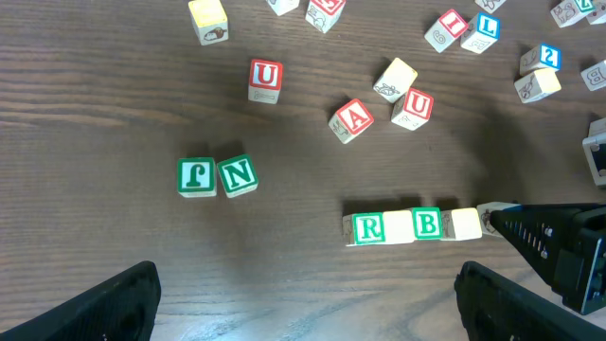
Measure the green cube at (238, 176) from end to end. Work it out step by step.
Actual size ≈ 3.2 cm
Edges: (232, 158), (244, 192)
Apparent size = √((244 − 232)² + (192 − 158)²) = 36 px
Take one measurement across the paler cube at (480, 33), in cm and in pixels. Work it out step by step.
Actual size ≈ 3.7 cm
Edges: (468, 27), (496, 41)
Apparent size = √((496 − 468)² + (41 − 27)²) = 31 px
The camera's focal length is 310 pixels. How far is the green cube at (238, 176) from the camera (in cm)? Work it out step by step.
Distance = focal length × actual size ÷ apparent size = 310 × 3.2 ÷ 36 = 27.6 cm
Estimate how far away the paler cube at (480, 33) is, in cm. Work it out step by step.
Distance = focal length × actual size ÷ apparent size = 310 × 3.7 ÷ 31 = 37.0 cm
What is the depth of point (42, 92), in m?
0.279
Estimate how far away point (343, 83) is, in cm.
34.4
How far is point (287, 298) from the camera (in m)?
0.283
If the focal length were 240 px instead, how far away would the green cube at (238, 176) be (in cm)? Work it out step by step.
Distance = focal length × actual size ÷ apparent size = 240 × 3.2 ÷ 36 = 21.3 cm
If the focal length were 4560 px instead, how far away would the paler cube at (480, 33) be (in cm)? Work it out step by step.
Distance = focal length × actual size ÷ apparent size = 4560 × 3.7 ÷ 31 = 544.3 cm
